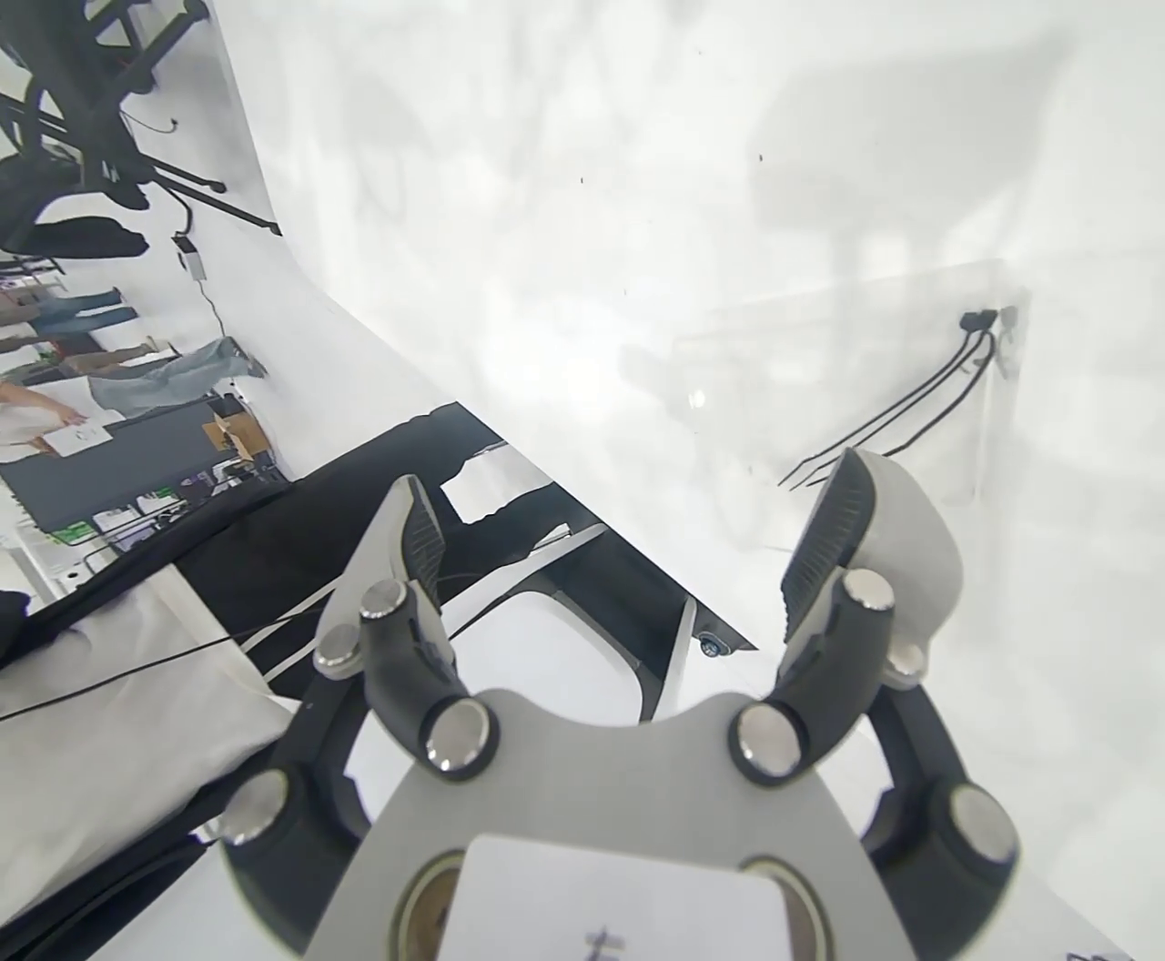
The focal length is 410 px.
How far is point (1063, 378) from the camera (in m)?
0.119
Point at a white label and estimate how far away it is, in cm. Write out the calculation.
Position in the image: (528, 899)
Endpoints: (454, 898), (782, 898)
Size in the image = 782 - 454 = 328 px
True size ~ 3.6 cm
Depth = focal length * true size / size in the image = 410 * 3.6 / 328 = 4.5 cm
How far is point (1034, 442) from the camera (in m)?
0.130
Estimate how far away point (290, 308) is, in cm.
212.5
